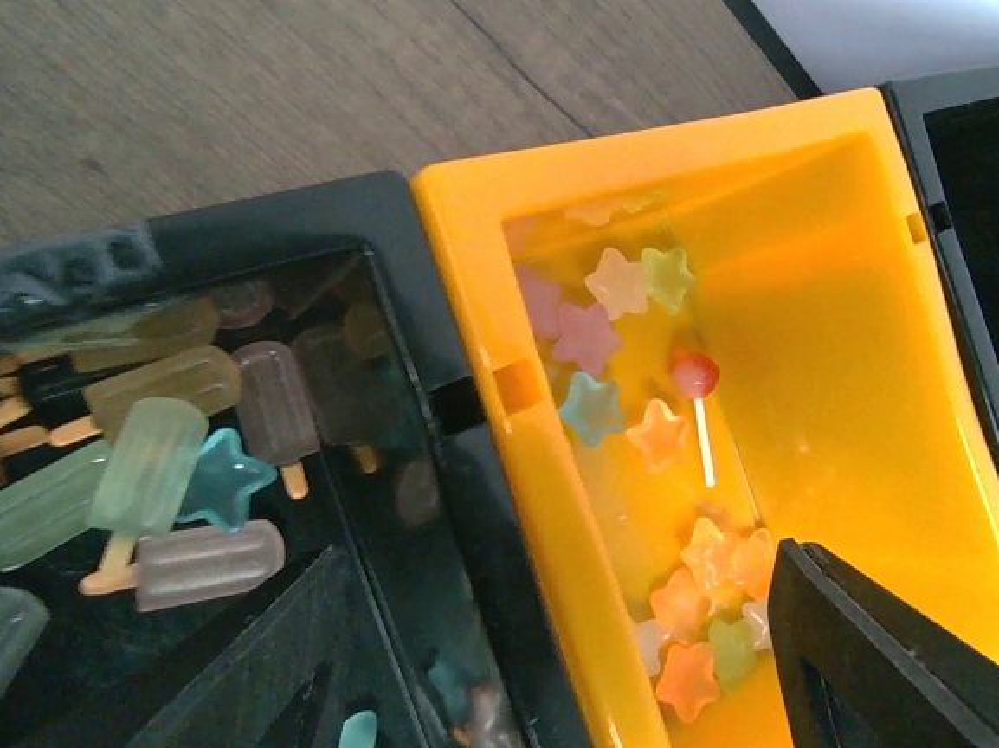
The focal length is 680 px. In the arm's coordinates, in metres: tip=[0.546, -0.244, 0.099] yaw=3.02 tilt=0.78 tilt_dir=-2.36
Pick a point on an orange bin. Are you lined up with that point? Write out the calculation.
Orange bin: pixel (849, 440)
Where the gripper would land if lowered vertically: (550, 580)
Error right in the image ≈ 0.110 m
Error up in the image ≈ 0.020 m
Image right, in the arm's axes = (cos(yaw), sin(yaw)) = (cos(3.02), sin(3.02)) = (-0.993, 0.121)
Image up, in the arm's axes = (-sin(yaw), cos(yaw)) = (-0.121, -0.993)
Move = error right · image right + error up · image up = 0.110 · (-0.993, 0.121) + 0.020 · (-0.121, -0.993) = (-0.112, -0.007) m
Target = tip + move = (0.546, -0.244) + (-0.112, -0.007) = (0.434, -0.251) m
Length of the move = √((-0.112)² + (-0.007)²) = 0.112 m
Lined up (within 0.02 m)? 0.112 ≥ 0.02, so no
